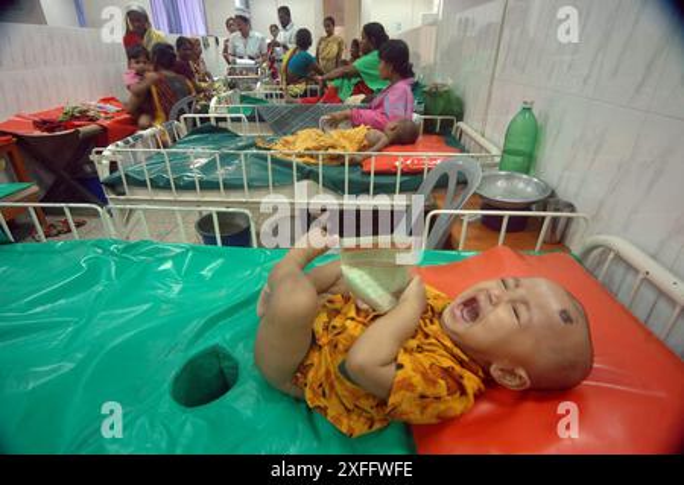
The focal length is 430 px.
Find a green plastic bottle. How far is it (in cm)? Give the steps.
Location: (520, 142)
Edges: (514, 171), (528, 101)
Span in the image = √((528 − 514)² + (171 − 101)²) = 71 px
Actual span ≈ 28.2 cm
Distance from the camera = focal length × actual span ÷ span in the image = 430 × 28.2 ÷ 71 = 170.8 cm
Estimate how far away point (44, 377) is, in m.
1.066
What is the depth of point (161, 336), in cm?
117.0
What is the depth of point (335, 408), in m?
0.994
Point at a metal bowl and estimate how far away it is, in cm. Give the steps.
Location: (511, 189)
Edges: (478, 187), (551, 192)
Span in the image = √((551 − 478)² + (192 − 187)²) = 73 px
Actual span ≈ 27.4 cm
Distance from the camera = focal length × actual span ÷ span in the image = 430 × 27.4 ÷ 73 = 161.4 cm
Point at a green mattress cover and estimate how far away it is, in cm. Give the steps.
Location: (253, 168)
Edges: (110, 177), (444, 180)
Span in the image = √((444 − 110)² + (180 − 177)²) = 334 px
Actual span ≈ 172.7 cm
Distance from the camera = focal length × actual span ÷ span in the image = 430 × 172.7 ÷ 334 = 222.3 cm
